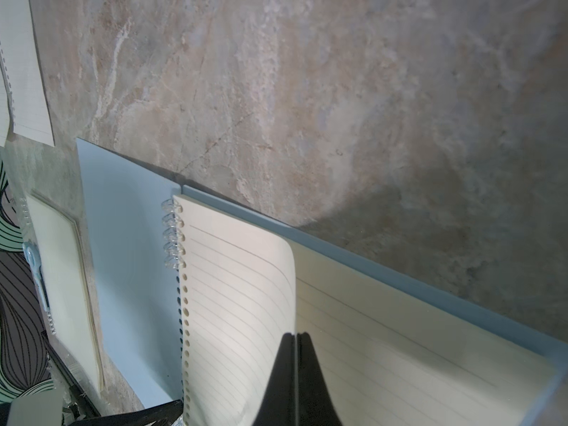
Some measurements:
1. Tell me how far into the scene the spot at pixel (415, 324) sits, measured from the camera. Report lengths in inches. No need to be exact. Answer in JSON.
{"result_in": 4}
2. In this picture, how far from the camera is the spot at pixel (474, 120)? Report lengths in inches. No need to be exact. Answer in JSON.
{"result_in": 3}
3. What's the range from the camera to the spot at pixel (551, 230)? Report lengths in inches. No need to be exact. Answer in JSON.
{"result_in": 3}
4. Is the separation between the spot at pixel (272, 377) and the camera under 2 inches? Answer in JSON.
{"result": false}
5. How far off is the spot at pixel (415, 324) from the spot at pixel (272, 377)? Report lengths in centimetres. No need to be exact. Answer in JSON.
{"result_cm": 6}
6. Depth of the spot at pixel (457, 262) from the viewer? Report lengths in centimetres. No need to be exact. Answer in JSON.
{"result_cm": 8}
